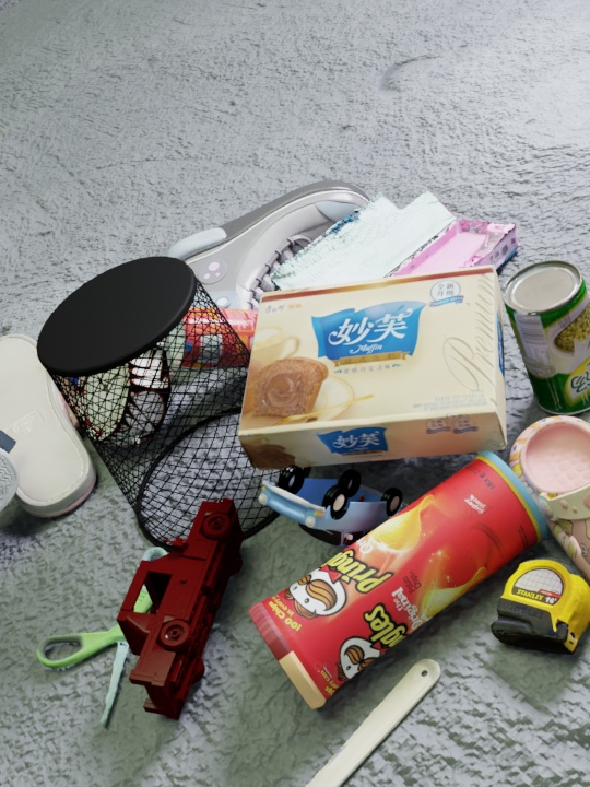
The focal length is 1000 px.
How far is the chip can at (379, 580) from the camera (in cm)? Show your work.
Edge pixels: (277, 661), (530, 491)
Physical size parallel to the image plane: about 22.4 cm
Size in the image = sqrt((530 - 277)^2 + (661 - 491)^2) = 305 px
Depth = focal length * physical size / size in the image = 1000 * 22.4 / 305 = 73.4 cm
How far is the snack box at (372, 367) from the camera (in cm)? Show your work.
Edge pixels: (248, 367), (503, 367)
Physical size parallel to the image plane: about 20.9 cm
Size in the image = 503 - 248 = 255 px
Depth = focal length * physical size / size in the image = 1000 * 20.9 / 255 = 82.0 cm
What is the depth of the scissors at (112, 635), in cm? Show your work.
Edge pixels: (166, 550), (100, 724)
Physical size parallel to the image plane: about 15.7 cm
Size in the image = sqrt((166 - 100)^2 + (724 - 550)^2) = 186 px
Depth = focal length * physical size / size in the image = 1000 * 15.7 / 186 = 84.4 cm
